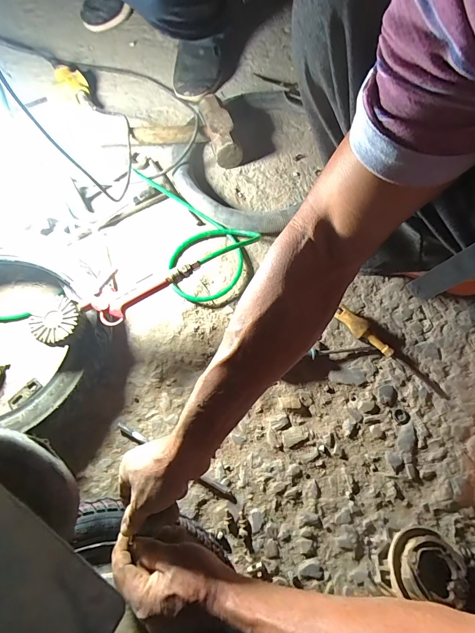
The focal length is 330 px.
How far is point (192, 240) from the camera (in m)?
0.527
